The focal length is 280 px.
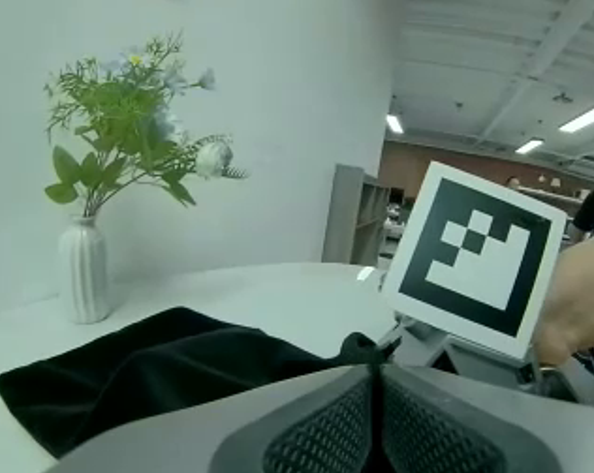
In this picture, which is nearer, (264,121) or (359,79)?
(264,121)

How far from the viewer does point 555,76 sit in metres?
2.173

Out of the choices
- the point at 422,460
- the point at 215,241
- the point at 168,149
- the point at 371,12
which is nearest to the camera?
the point at 422,460

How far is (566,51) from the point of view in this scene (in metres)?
1.725

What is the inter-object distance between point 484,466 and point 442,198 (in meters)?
0.094

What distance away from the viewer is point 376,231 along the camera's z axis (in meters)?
1.989

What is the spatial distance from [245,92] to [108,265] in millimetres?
462

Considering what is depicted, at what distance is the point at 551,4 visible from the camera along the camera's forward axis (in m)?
1.312

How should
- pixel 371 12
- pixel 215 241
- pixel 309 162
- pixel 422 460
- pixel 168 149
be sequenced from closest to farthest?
pixel 422 460 < pixel 168 149 < pixel 215 241 < pixel 309 162 < pixel 371 12

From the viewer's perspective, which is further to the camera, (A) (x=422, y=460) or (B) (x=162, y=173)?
(B) (x=162, y=173)

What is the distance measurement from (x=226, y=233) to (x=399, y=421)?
2.175ft

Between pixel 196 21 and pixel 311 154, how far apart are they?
642mm

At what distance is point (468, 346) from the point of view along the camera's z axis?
92mm

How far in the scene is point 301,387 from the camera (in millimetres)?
92

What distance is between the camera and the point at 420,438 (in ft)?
0.241

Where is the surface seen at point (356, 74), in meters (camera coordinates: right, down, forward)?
(0.260, -0.808, 1.267)

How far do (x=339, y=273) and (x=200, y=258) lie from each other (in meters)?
0.320

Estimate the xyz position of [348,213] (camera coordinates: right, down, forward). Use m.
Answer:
(0.239, -0.111, 1.319)

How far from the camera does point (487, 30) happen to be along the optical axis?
6.635 ft

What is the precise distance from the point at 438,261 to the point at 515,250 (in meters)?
0.033

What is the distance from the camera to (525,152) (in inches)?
150.11

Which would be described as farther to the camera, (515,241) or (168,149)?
(168,149)

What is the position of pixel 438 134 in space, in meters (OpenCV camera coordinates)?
(2.421, -1.835, 4.375)
